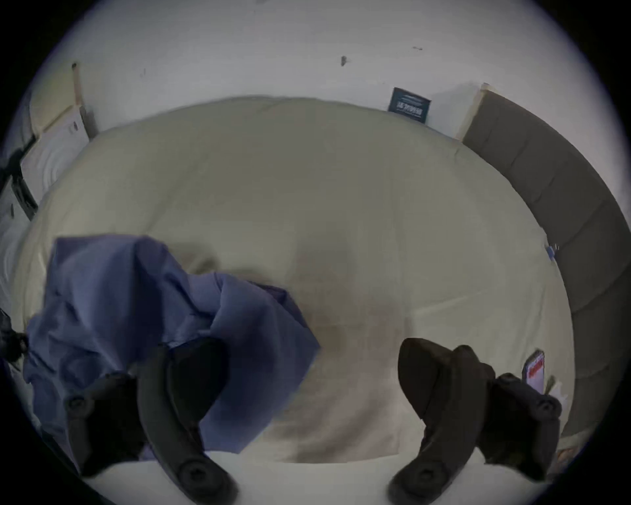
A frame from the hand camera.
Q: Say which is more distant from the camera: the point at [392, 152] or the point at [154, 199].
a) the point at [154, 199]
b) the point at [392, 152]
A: b) the point at [392, 152]
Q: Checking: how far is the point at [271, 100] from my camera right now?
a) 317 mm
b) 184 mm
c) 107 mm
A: a) 317 mm
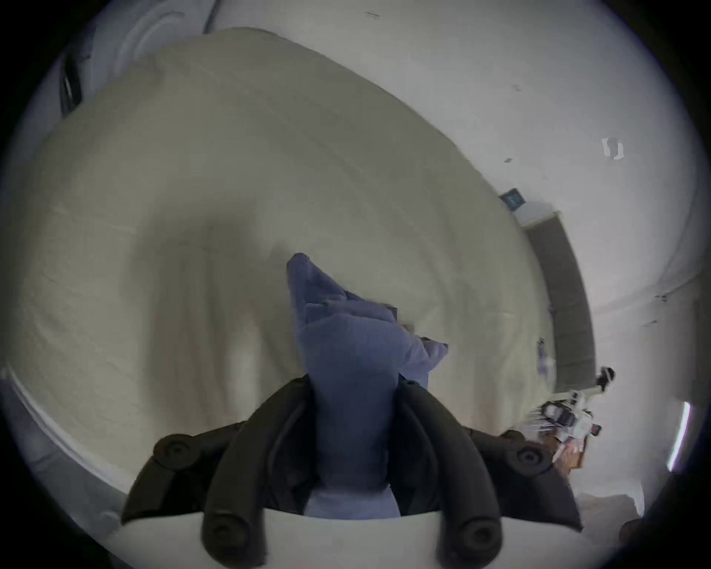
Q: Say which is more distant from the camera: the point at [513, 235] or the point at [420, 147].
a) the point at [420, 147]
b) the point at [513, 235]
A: b) the point at [513, 235]
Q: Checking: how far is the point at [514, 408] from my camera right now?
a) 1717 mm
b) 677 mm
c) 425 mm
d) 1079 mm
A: c) 425 mm
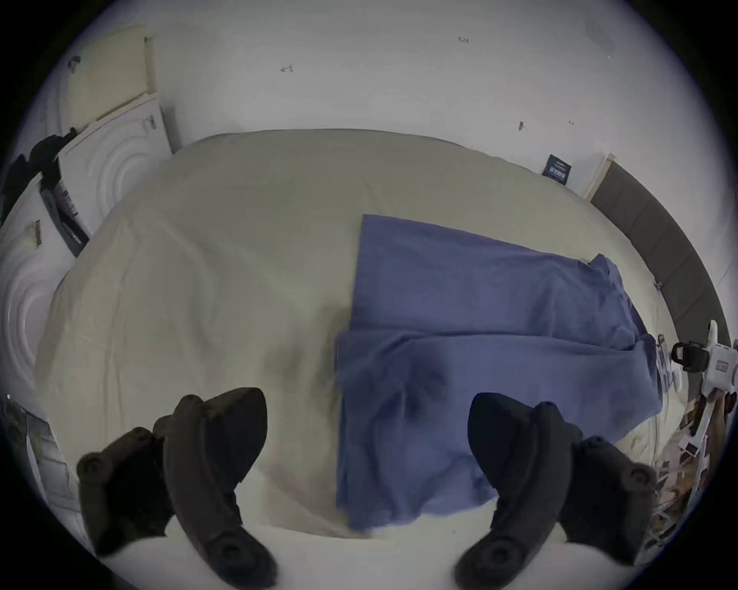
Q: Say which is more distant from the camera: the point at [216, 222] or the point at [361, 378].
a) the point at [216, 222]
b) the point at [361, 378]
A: a) the point at [216, 222]
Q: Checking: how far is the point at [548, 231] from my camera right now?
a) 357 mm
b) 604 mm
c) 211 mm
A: a) 357 mm
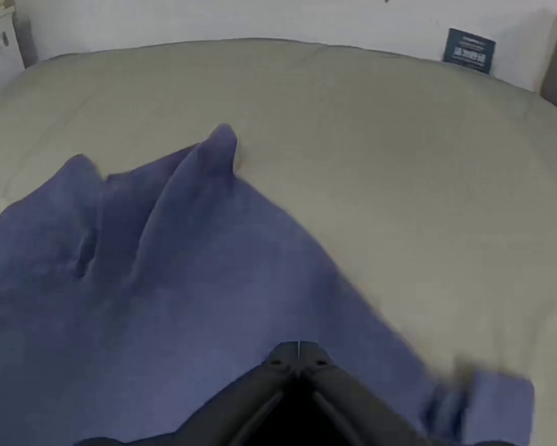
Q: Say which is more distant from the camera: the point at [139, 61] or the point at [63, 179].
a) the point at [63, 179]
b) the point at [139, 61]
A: b) the point at [139, 61]
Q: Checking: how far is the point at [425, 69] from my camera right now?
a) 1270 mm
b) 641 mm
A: b) 641 mm
